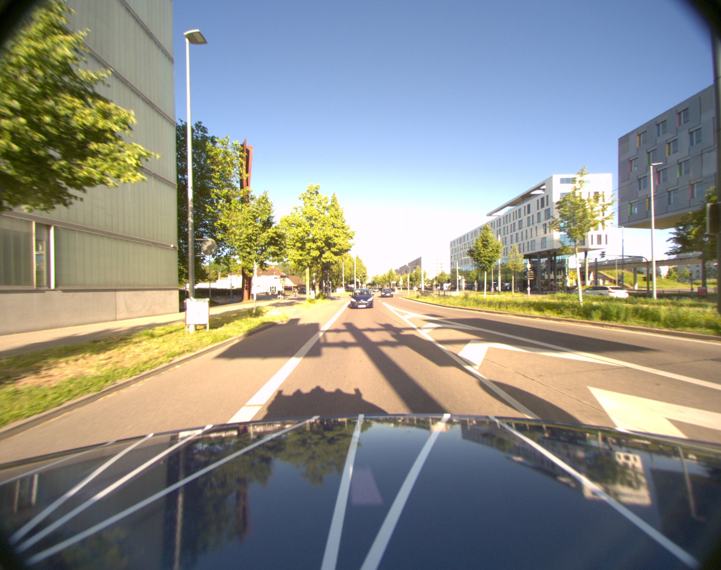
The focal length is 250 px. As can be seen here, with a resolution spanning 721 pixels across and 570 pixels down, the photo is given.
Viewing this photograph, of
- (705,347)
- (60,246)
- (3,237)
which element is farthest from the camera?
(60,246)

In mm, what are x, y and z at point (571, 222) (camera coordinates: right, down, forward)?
(10728, -3336, 12963)

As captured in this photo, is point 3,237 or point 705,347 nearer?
point 705,347

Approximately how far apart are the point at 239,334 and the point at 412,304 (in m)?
15.5

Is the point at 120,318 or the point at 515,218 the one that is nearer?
the point at 120,318

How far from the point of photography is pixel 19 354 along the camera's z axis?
20.5 ft

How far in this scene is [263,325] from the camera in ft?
37.0

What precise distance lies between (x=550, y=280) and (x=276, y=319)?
75.0 meters

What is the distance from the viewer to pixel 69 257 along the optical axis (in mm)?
9365

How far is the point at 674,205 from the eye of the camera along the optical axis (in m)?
37.9

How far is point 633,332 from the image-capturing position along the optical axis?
728cm

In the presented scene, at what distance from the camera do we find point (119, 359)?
5964 millimetres

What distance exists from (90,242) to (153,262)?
10.1 ft

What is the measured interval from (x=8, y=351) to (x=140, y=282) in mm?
6453

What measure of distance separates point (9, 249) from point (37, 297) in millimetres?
1605

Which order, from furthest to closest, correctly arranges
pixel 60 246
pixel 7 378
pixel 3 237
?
pixel 60 246 > pixel 3 237 > pixel 7 378

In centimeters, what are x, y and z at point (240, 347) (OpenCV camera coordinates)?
(-365, 180, 764)

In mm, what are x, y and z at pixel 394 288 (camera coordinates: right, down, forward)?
(10330, 292, 79507)

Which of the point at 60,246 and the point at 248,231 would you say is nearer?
the point at 60,246

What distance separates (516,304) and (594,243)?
67525 mm

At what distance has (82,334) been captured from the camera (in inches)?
342

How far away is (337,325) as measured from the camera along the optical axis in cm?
1148

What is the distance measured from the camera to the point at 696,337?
248 inches
